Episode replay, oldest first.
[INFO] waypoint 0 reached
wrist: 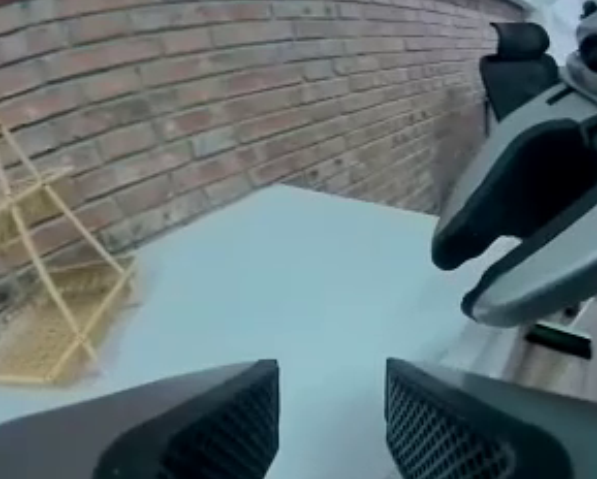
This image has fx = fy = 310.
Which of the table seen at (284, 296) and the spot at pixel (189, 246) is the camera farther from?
The spot at pixel (189, 246)
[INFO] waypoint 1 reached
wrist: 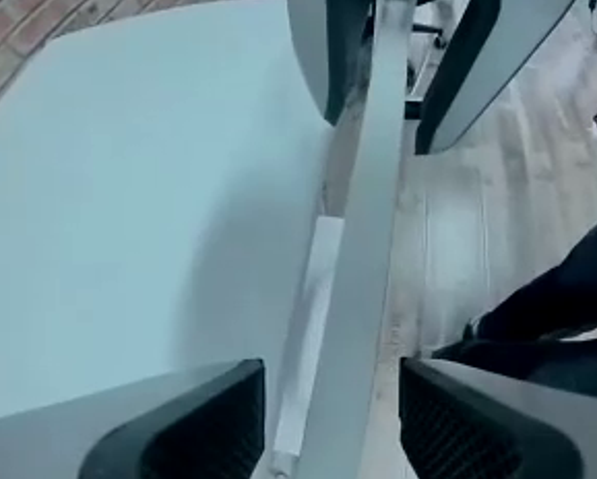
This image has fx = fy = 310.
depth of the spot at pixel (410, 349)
828 mm
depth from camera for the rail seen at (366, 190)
112 mm
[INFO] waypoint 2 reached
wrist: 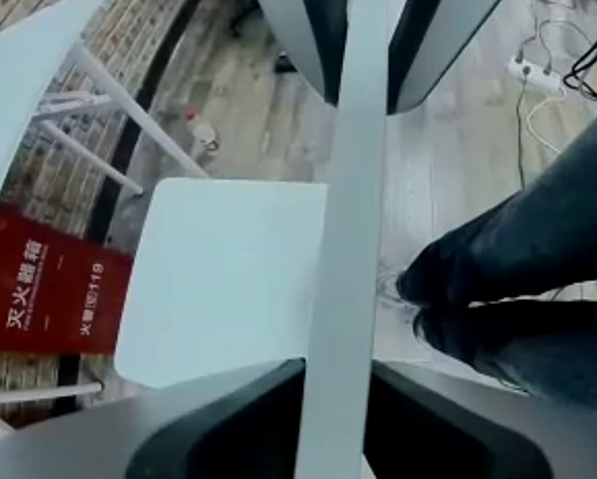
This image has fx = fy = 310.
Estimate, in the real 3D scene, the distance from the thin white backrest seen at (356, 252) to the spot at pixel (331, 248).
8 mm
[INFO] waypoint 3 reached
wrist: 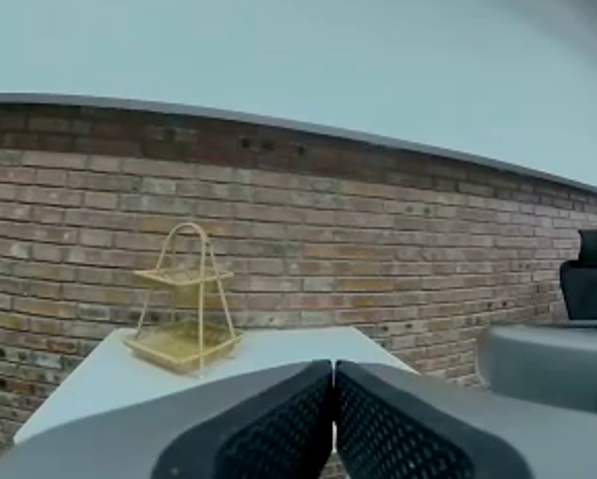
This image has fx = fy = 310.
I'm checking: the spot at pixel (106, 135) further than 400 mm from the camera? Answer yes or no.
Yes
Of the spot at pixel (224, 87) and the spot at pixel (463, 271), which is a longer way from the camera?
The spot at pixel (463, 271)
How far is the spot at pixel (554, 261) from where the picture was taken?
1395 mm
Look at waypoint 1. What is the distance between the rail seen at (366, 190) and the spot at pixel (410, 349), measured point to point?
838 mm
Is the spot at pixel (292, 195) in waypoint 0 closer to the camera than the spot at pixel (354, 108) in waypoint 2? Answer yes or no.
No
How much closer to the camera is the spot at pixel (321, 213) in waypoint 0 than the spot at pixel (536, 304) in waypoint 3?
758 mm
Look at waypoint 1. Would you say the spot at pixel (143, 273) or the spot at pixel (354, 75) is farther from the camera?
The spot at pixel (143, 273)
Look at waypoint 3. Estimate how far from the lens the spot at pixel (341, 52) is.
934 mm
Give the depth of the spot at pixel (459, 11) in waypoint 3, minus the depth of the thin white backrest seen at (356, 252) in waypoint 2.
950 mm
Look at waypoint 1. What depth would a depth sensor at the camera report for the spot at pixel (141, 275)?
221 mm
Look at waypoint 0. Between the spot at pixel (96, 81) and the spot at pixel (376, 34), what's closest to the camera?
The spot at pixel (96, 81)
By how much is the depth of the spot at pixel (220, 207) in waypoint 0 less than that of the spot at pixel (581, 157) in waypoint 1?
178 mm
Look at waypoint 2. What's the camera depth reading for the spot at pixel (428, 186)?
921 mm
